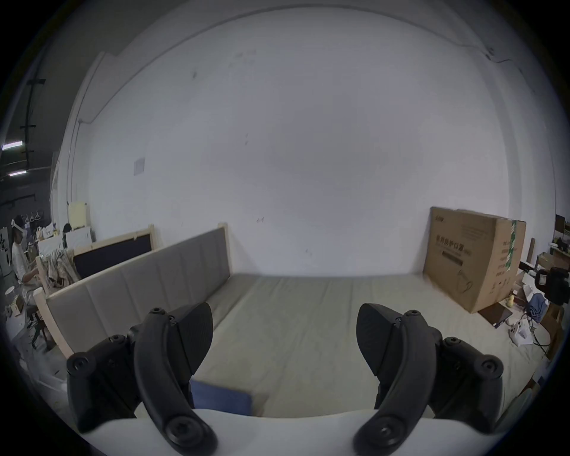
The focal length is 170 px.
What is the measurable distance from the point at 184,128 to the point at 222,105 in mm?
390

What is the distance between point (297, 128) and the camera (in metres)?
1.002

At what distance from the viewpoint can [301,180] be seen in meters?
1.068

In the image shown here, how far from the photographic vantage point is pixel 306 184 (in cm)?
106.9

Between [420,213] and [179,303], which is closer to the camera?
[179,303]

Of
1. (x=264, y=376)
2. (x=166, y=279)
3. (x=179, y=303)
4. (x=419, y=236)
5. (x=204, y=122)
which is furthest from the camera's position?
(x=204, y=122)

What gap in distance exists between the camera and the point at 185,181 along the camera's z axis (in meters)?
1.205

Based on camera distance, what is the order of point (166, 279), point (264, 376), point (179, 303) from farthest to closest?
point (179, 303) → point (166, 279) → point (264, 376)

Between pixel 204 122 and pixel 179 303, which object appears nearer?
pixel 179 303

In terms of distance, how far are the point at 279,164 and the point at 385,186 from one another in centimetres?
72.5

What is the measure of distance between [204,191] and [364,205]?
3.811 feet

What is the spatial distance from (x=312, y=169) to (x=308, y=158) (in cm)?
8.5

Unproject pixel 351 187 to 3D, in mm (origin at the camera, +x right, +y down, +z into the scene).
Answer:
(428, -268, 1021)

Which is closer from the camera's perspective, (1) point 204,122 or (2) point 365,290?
(2) point 365,290

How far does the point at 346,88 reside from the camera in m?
0.876

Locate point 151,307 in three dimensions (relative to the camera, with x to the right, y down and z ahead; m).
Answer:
(-0.531, 0.311, 0.483)

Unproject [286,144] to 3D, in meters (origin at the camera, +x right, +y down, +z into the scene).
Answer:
(0.005, -0.565, 1.037)

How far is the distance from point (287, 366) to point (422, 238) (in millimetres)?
1209

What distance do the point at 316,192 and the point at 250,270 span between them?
743mm

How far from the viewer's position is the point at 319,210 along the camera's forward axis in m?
1.084

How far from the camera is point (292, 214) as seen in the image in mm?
1121

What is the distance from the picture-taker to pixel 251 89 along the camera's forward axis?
98.3cm

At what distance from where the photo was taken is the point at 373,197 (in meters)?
1.006
